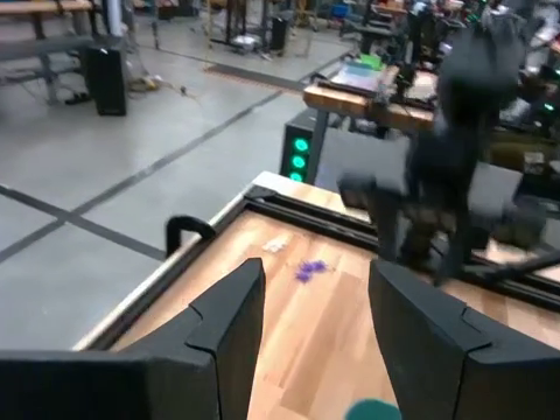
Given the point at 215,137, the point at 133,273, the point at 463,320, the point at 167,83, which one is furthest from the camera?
the point at 167,83

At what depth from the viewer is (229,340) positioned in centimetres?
6.4

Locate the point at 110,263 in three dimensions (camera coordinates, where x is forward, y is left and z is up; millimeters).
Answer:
(1866, 835, -262)

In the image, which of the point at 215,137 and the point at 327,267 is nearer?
the point at 327,267

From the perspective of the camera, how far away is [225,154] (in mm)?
3028

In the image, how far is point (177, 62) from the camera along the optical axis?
5103 millimetres

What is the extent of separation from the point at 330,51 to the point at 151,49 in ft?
8.696

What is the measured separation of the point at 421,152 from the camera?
1.116 feet

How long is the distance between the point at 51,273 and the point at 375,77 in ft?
6.098

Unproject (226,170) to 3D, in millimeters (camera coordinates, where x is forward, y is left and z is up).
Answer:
(2808, 391, 288)

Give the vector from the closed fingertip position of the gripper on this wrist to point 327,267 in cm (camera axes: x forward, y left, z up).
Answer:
(59.4, -7.6, -8.8)

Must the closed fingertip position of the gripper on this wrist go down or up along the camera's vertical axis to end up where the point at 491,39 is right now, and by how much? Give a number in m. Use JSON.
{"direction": "up", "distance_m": 0.166}

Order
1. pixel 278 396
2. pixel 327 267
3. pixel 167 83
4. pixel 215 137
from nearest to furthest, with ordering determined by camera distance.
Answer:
1. pixel 278 396
2. pixel 327 267
3. pixel 215 137
4. pixel 167 83

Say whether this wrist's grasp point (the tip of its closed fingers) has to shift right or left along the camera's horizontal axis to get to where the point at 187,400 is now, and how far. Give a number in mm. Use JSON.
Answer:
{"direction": "left", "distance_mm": 23}

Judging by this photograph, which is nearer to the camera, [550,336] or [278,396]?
[278,396]

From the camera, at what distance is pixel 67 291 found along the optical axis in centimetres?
168.9

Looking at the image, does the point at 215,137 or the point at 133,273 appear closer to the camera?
the point at 133,273

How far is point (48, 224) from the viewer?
2066 millimetres

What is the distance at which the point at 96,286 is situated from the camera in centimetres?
173.3

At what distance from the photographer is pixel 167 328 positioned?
65mm

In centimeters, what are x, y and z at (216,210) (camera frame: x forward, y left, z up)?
(235.3, 39.3, -0.4)

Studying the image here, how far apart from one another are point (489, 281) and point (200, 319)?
0.756 metres

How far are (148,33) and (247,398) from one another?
21.983 feet

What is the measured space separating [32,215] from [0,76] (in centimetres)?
188.0

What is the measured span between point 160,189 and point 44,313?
108.9 centimetres

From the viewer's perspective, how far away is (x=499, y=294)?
692 millimetres

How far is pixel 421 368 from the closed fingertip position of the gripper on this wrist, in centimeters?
4.1
